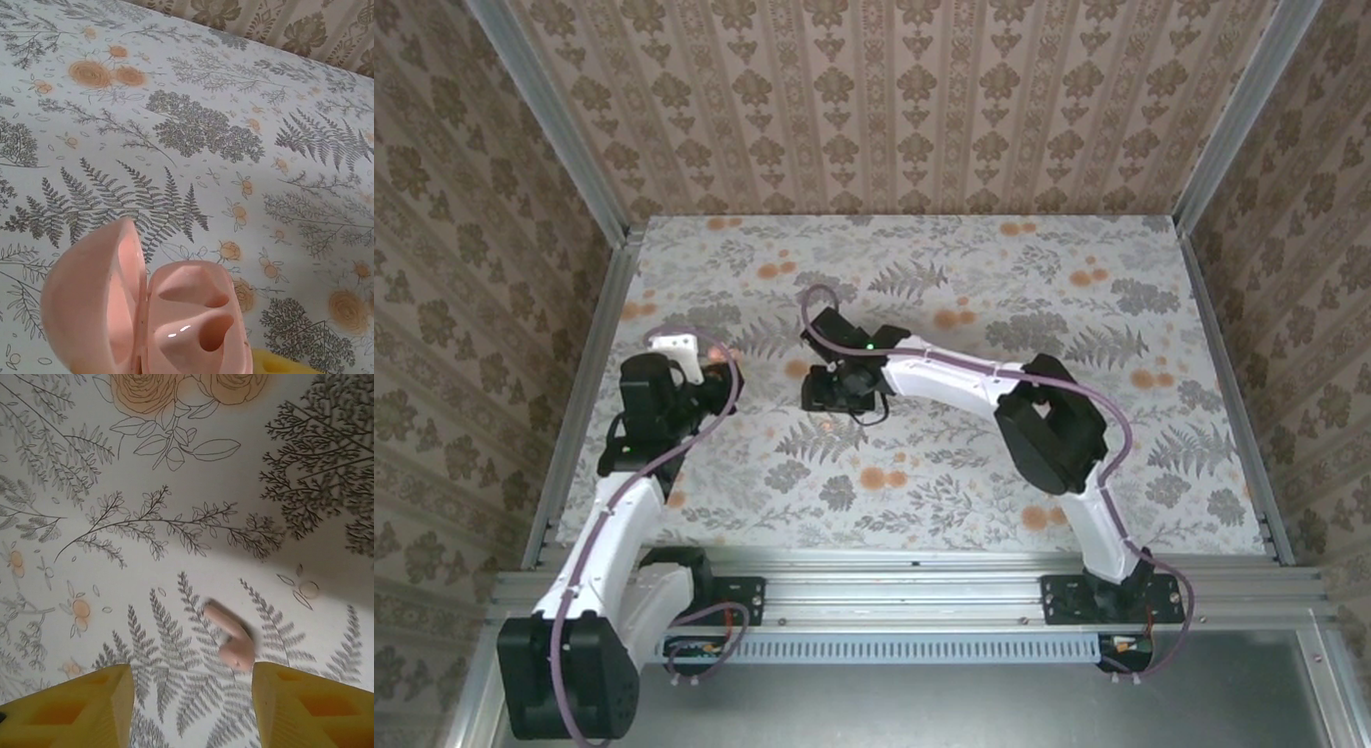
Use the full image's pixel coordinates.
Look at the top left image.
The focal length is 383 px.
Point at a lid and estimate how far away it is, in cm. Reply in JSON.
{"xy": [92, 306], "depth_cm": 6.2}
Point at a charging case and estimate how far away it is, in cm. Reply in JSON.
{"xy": [194, 352], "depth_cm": 7.4}
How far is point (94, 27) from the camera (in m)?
0.417
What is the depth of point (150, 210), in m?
0.312
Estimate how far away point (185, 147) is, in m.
0.367
